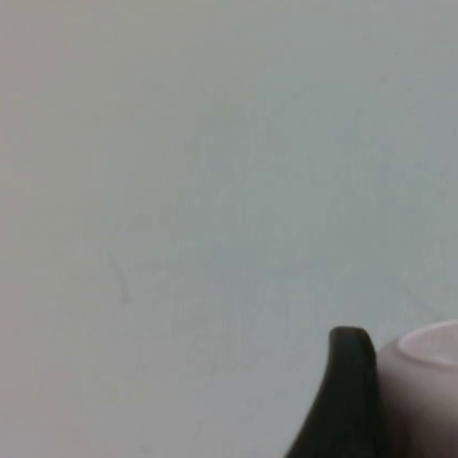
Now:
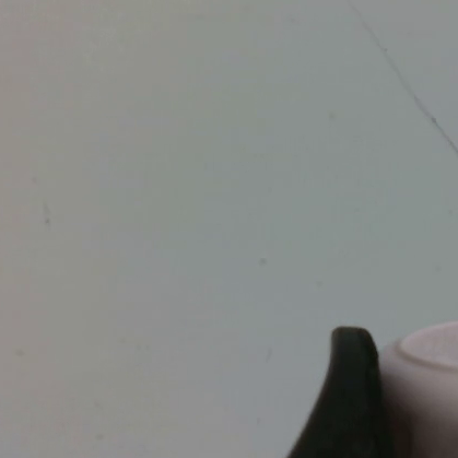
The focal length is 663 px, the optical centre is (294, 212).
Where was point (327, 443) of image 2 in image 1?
on the gripper
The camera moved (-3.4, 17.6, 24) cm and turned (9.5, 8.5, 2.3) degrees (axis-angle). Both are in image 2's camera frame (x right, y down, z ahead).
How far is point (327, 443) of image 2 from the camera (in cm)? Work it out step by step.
Match in image 1: it moves with the camera, so can't triangulate
Estimated depth ≈ 8.0 cm
